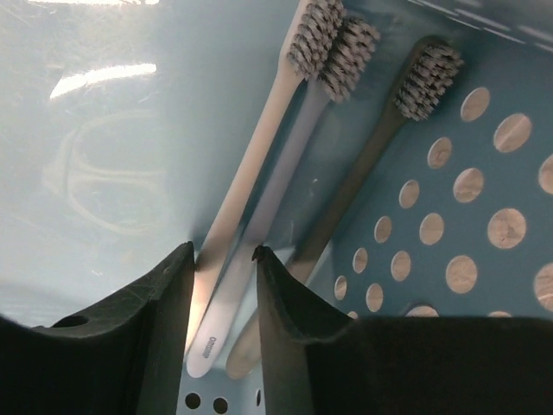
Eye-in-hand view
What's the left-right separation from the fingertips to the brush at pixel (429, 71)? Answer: Something like 5 centimeters right.
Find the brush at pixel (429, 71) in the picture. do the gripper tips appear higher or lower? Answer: The gripper tips are lower in the picture.
